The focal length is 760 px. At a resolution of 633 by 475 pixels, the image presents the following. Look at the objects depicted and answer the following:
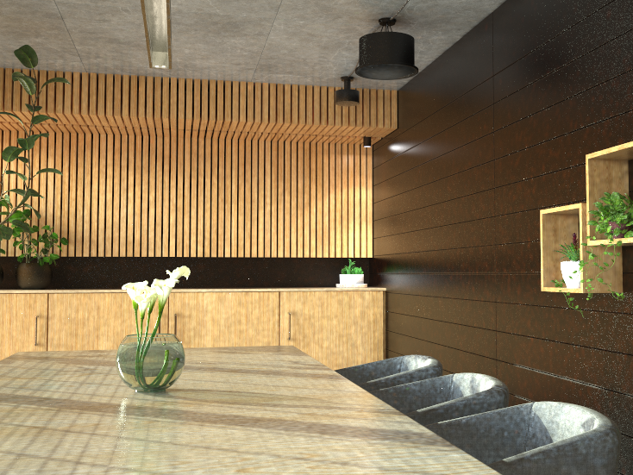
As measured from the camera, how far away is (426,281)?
7469 millimetres

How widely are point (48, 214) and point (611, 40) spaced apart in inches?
264

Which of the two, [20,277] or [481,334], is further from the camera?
[20,277]

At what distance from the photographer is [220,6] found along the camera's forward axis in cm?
593

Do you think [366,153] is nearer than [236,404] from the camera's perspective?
No

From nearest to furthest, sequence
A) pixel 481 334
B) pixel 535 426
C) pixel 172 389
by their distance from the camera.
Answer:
pixel 535 426, pixel 172 389, pixel 481 334

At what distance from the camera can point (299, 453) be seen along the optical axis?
219cm

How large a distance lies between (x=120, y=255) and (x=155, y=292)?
5794 millimetres

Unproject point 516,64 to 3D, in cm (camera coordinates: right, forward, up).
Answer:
(145, 548, 126)

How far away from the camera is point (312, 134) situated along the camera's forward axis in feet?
29.2

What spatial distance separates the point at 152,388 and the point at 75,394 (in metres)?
0.32

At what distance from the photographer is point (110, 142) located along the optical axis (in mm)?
9070

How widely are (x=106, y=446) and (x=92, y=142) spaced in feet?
24.3

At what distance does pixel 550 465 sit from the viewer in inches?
94.7

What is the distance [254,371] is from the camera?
404 centimetres

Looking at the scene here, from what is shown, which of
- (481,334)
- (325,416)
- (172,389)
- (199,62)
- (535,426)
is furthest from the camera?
(199,62)

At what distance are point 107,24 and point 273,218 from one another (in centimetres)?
354

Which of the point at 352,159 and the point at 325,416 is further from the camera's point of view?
the point at 352,159

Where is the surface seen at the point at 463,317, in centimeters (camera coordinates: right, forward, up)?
(126, 647, -68)

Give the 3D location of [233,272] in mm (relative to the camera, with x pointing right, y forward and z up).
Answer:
(-1015, 9452, -432)

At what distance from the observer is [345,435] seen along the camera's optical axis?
2407 millimetres

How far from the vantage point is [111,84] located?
7.99m

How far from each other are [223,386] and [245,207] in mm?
5942
